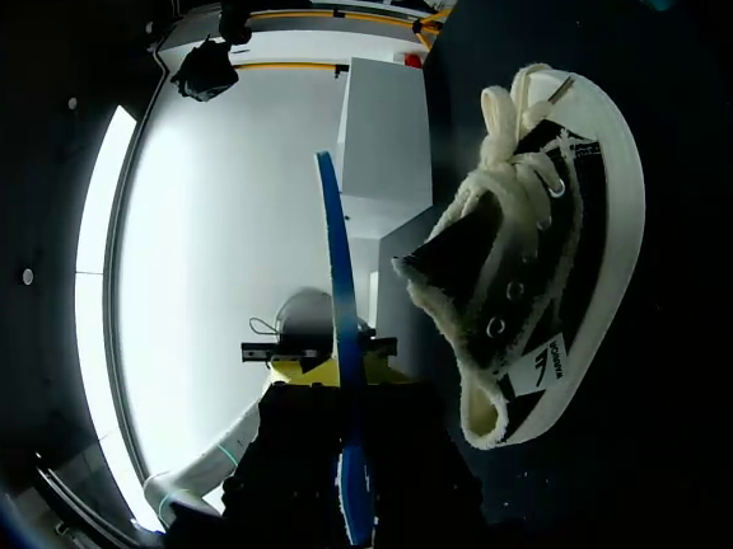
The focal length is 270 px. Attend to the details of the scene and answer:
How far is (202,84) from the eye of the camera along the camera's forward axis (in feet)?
3.128

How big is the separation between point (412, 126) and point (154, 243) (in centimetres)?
184.7

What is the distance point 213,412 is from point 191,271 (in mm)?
977

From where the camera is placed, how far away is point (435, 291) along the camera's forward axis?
0.112 metres

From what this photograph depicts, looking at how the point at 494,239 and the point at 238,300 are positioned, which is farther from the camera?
the point at 238,300

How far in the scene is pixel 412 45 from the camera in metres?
1.524

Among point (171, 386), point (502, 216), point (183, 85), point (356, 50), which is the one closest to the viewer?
point (502, 216)

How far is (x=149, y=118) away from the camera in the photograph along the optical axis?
1.419 meters

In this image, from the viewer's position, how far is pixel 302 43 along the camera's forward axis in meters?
1.468

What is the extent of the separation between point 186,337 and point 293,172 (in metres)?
1.293

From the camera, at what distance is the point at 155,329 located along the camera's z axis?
4.619 ft

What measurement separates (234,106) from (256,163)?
0.569m

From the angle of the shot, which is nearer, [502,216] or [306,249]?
[502,216]

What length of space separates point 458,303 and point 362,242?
1.561 m

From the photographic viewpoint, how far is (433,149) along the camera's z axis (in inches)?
15.27

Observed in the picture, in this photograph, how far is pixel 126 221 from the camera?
4.545 ft

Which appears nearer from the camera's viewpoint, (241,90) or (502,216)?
(502,216)

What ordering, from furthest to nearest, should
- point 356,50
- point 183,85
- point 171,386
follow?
point 356,50 > point 171,386 > point 183,85

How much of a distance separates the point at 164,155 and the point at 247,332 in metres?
1.459

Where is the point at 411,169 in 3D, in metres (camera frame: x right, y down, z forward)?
(0.071, -0.161, 0.390)

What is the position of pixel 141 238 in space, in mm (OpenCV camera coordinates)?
(-1592, -239, 1406)

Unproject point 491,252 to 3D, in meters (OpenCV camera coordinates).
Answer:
(0.054, -0.009, 0.108)

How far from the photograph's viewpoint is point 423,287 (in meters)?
0.116
